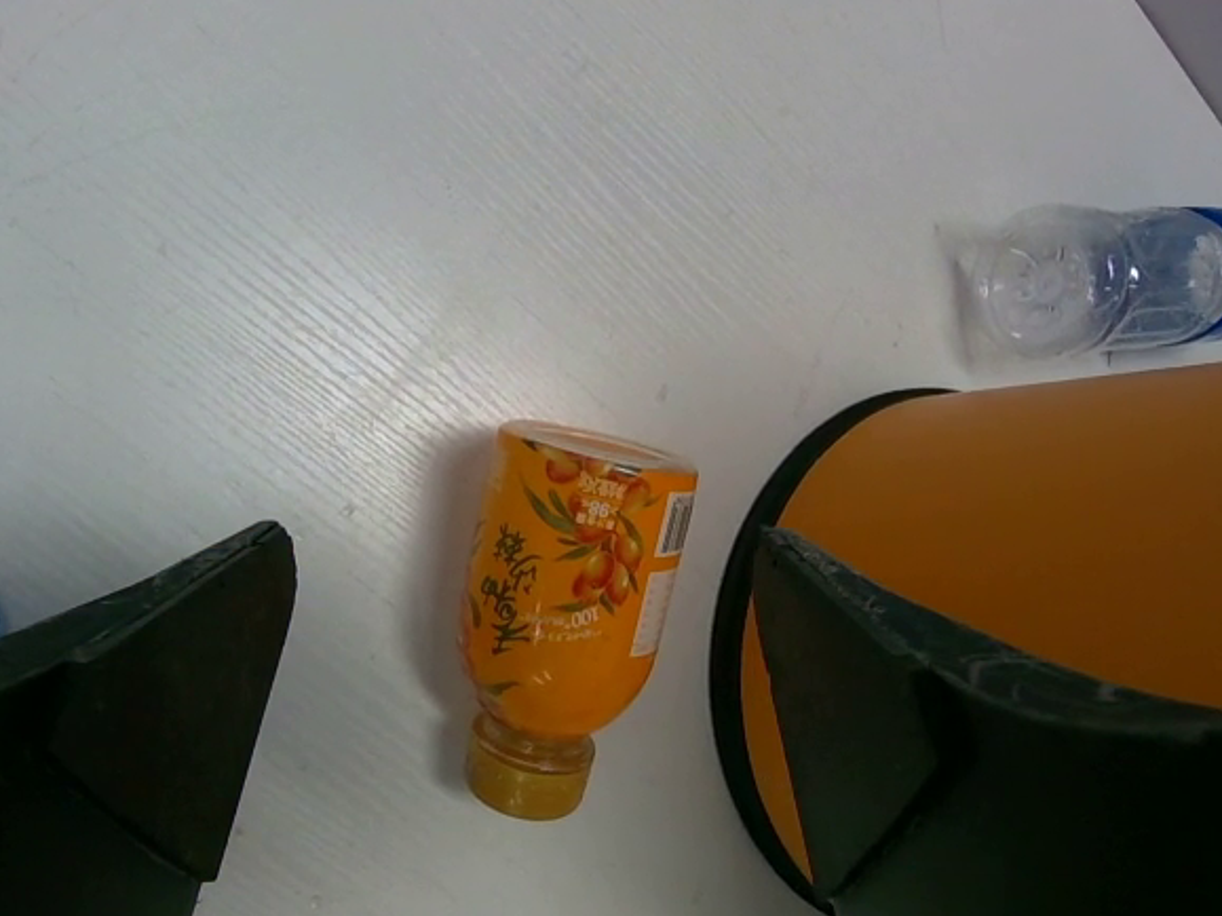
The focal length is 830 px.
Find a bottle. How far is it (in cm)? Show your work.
Pixel: (587, 511)
Edges: (463, 606), (657, 646)
Size in pixels = √((657 − 463)² + (646 − 606)²) = 198 px
Real size ≈ 5.8 cm
Distance from the camera = focal length × real size ÷ size in pixels = 830 × 5.8 ÷ 198 = 24.3 cm
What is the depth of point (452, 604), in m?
0.281
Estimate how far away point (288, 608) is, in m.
0.147
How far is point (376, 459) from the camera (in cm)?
27.3
